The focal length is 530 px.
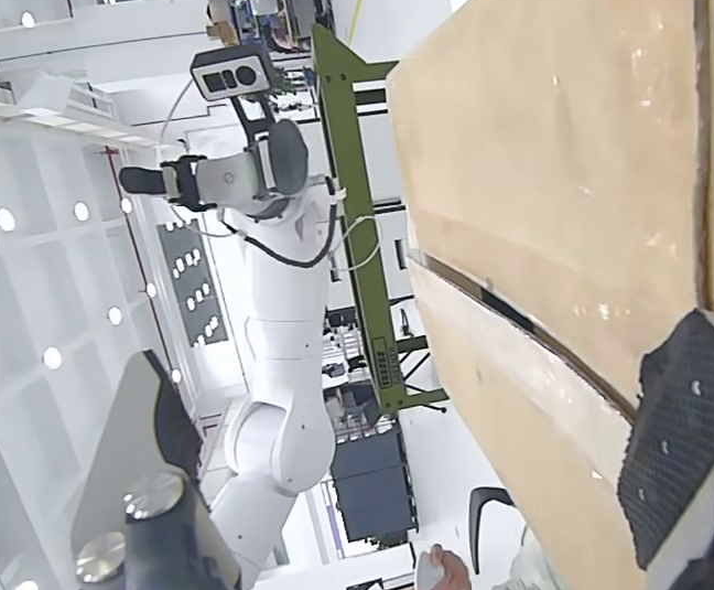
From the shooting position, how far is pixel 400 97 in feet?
0.988

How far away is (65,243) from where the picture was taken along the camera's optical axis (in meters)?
6.252

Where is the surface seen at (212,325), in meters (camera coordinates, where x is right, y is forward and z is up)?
(-1.842, 7.003, -0.401)

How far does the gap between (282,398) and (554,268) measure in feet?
1.750

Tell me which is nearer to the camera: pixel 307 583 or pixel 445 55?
pixel 445 55

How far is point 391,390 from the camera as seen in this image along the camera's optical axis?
1069 millimetres

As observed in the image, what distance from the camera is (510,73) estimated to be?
0.483 feet

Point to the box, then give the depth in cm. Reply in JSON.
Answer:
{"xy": [604, 127], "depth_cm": 10.6}

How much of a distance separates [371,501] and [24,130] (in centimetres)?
532.8

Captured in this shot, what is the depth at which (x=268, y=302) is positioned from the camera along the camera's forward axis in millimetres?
613

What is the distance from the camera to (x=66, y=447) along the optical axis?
5491mm

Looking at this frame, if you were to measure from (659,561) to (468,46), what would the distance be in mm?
164

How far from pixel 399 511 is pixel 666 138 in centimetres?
602.6

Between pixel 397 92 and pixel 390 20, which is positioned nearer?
pixel 397 92

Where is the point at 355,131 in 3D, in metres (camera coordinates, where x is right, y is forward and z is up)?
(-0.008, 0.919, 0.275)

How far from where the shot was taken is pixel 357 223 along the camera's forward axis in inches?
37.82

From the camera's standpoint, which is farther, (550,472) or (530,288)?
(550,472)

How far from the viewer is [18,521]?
466.8cm
